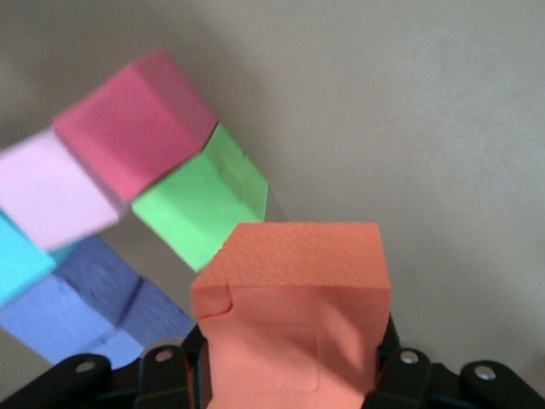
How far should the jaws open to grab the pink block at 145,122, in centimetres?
8.1
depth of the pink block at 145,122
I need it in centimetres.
22.9
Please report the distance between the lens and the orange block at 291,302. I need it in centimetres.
12.3
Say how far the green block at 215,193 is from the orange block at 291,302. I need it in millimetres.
142
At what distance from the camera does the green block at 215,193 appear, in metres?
0.249
